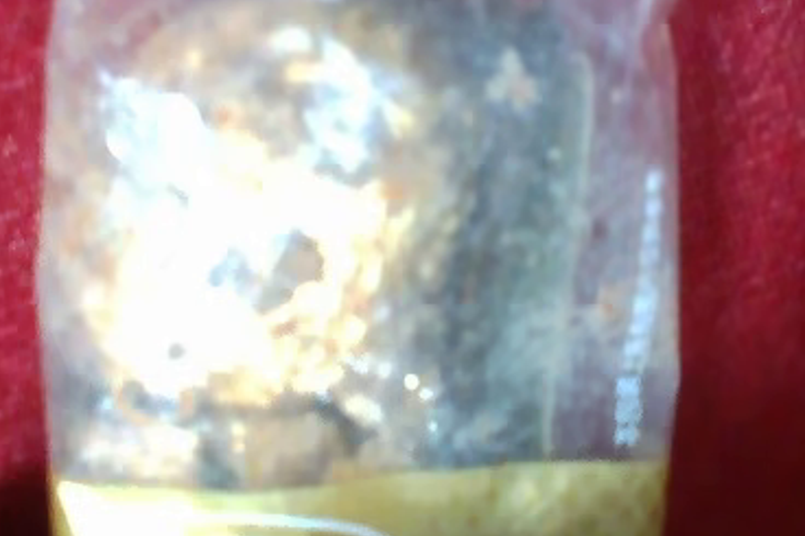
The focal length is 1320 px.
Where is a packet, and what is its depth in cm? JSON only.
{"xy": [355, 248], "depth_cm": 9.1}
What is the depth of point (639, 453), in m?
0.103
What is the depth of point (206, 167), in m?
0.090
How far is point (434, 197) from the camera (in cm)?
9.2
